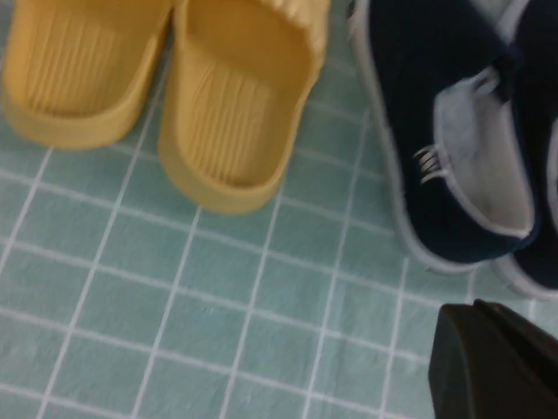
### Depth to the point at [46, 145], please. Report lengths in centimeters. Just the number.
32.2

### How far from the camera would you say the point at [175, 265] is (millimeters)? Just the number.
320

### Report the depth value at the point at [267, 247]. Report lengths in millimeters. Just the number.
337

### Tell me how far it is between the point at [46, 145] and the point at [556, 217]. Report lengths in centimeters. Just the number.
30.9

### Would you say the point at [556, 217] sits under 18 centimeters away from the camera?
no

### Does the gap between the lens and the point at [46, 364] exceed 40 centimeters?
no

